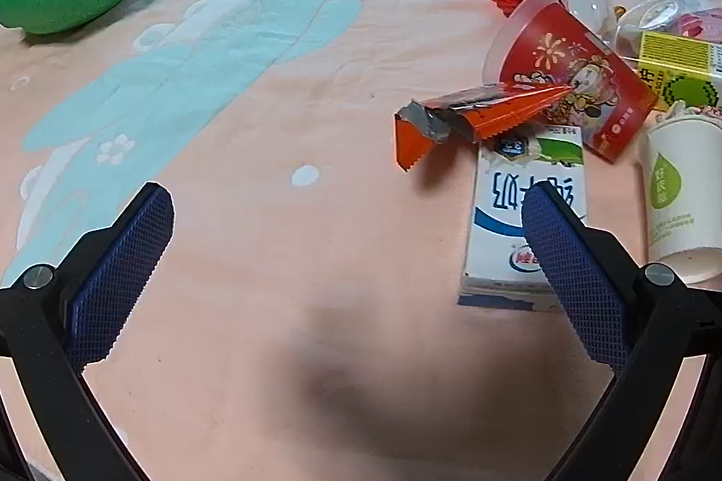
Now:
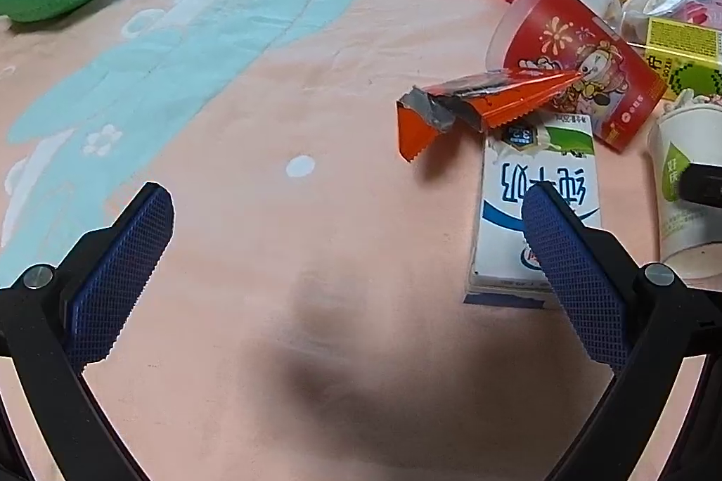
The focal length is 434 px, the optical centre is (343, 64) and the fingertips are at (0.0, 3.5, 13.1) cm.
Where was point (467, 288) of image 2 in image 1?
[460, 290]
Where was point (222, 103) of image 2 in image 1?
[230, 116]
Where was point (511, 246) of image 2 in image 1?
[501, 250]
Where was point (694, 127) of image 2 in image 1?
[682, 138]
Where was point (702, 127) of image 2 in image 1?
[691, 138]
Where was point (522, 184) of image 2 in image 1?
[512, 192]
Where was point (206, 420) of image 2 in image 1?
[209, 412]
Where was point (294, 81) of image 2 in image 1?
[299, 95]
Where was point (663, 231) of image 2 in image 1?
[650, 237]
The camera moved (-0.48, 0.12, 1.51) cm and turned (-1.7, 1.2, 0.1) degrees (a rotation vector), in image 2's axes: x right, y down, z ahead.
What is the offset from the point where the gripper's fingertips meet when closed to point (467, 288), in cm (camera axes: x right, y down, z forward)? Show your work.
In image 1: (460, 290)
Lens distortion: too large to triangulate
Depth by eye ≈ 17.8 cm
Right of the camera ≈ 5.8 cm
Down from the camera ≈ 10.5 cm
From the fingertips = (right, down, depth) - fingertips = (5.8, 10.5, 17.8) - (0.0, 3.5, 13.1) = (5.8, 7.0, 4.7) cm
Between the fingers? no
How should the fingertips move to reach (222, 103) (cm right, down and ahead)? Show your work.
In image 1: (230, 116)
Lens distortion: small
With the camera's turn undone = (230, 116) rotated by (1.7, -1.2, -0.1) degrees = (221, 103)
Parallax in x = 221 - 222 = -1 px, too small to triangulate
Depth by eye ≈ 32.8 cm
Right of the camera ≈ -9.5 cm
Down from the camera ≈ 3.1 cm
From the fingertips = (right, down, depth) - fingertips = (-9.5, 3.1, 32.8) - (0.0, 3.5, 13.1) = (-9.5, -0.4, 19.7) cm
Between the fingers? no
